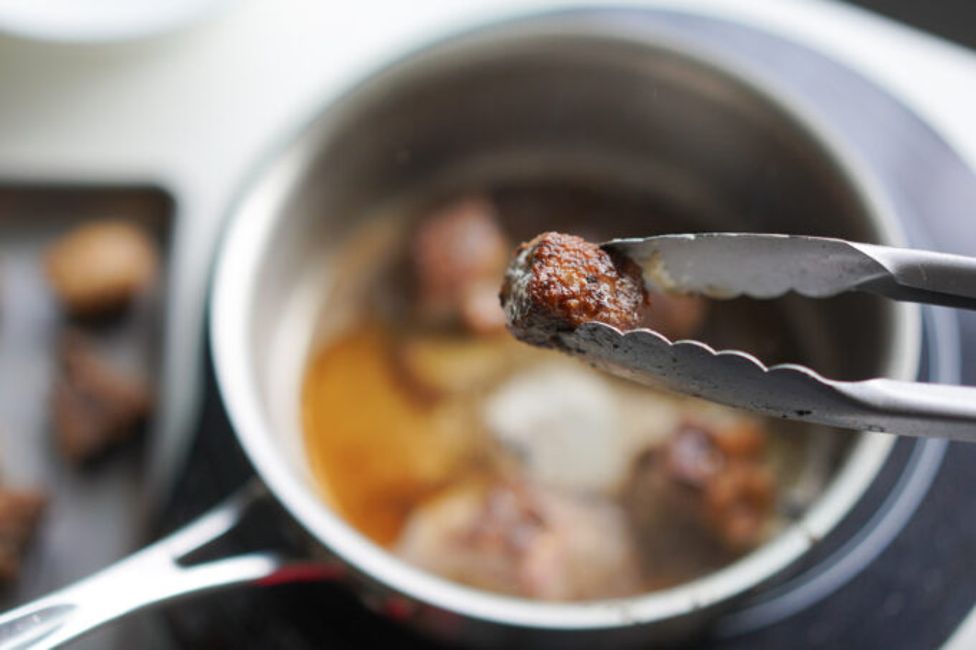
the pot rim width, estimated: 6.4 inches
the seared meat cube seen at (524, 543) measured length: 2.3 inches
